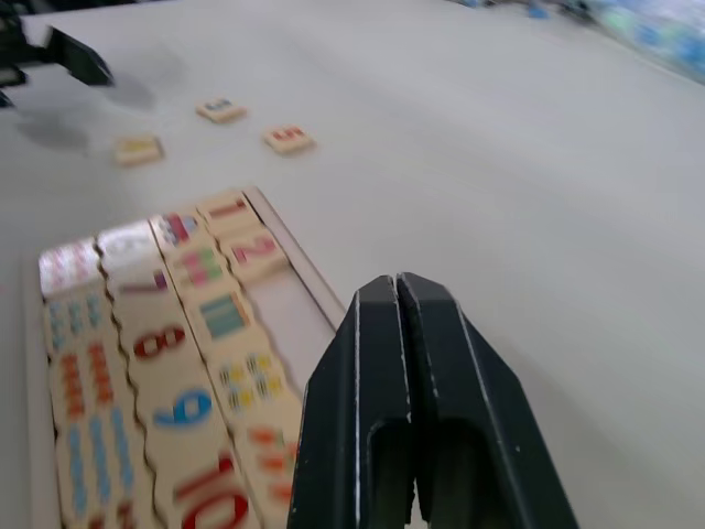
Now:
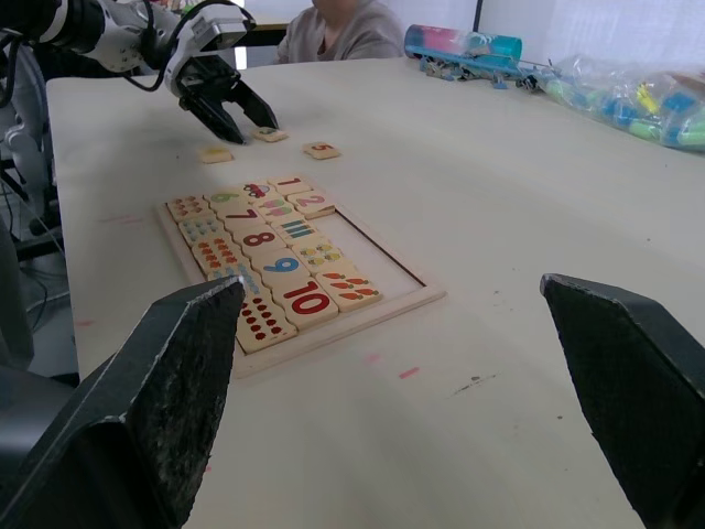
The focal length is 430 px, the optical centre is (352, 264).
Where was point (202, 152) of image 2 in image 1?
[118, 146]
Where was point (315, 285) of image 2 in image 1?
[230, 464]
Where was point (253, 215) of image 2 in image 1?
[162, 285]
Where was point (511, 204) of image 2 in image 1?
[560, 245]
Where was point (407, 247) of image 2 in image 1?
hidden
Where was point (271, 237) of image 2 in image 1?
[179, 337]
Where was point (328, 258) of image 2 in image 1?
[262, 389]
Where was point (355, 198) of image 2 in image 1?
[323, 238]
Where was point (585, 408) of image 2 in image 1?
on the gripper
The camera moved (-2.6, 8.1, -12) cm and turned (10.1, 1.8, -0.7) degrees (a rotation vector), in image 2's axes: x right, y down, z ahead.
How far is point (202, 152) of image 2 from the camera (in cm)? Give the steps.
In image 1: (118, 146)
Lens distortion: small
Corrected for the turn = (118, 146) rotated by (-10.1, -1.8, 0.7) degrees = (109, 220)
Disparity in x = 109 - 202 = -93 px
Pixels from centre = 109 - 352 = -243 px
Depth = (focal length * move right - pixels from centre * move ahead) / disparity = (430 * (-2.6) - (-243) * (-12)) / (-93) = (-1118 - 2916) / (-93) = -4034 / (-93) = 43.4 cm
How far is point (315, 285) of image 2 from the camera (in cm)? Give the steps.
In image 1: (230, 464)
Lens distortion: small
Corrected for the turn = (230, 464) rotated by (-10.1, -1.8, 0.7) degrees = (198, 566)
Disparity in y = 566 - 285 = 281 px
Pixels from centre = 566 - 264 = 302 px
Depth = (focal length * move down - pixels from centre * move ahead) / disparity = (430 * 8.1 - 302 * (-12)) / 281 = (3483 - (-3624)) / 281 = 7107 / 281 = 25.3 cm
